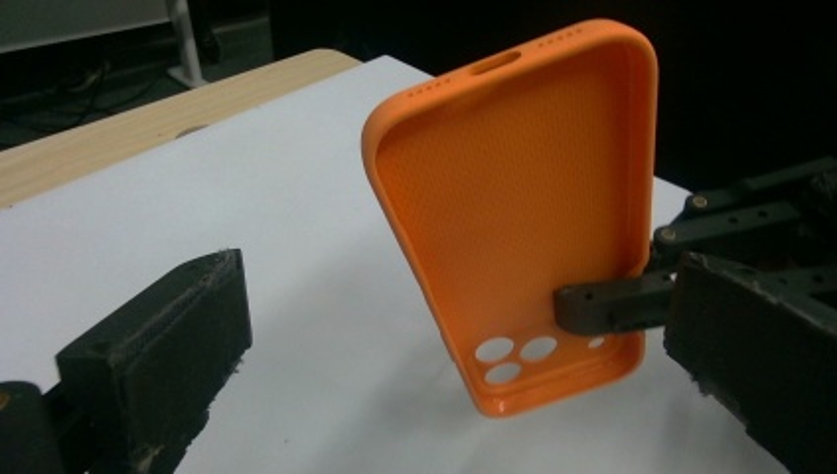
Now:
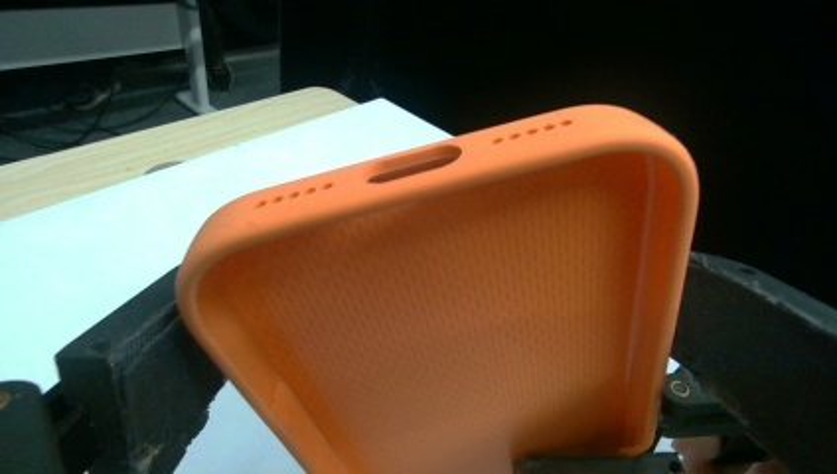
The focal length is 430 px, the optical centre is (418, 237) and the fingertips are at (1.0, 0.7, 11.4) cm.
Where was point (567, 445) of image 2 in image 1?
[589, 276]
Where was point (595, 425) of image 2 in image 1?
[606, 258]
